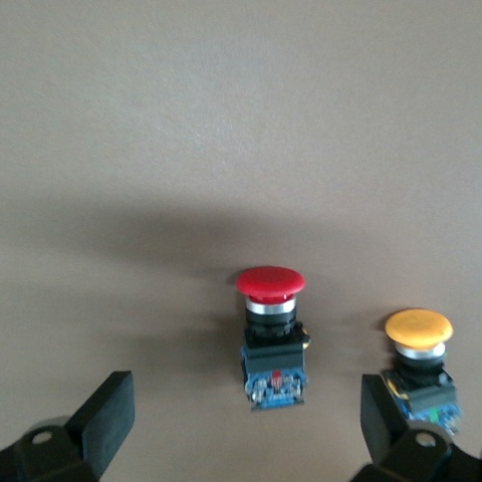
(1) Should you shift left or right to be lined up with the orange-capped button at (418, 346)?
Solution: Right for the orange-capped button at (418, 346).
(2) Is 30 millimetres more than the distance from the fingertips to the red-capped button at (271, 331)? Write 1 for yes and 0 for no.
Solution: 0
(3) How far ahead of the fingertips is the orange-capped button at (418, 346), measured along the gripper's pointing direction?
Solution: Around 6.7 centimetres to go.
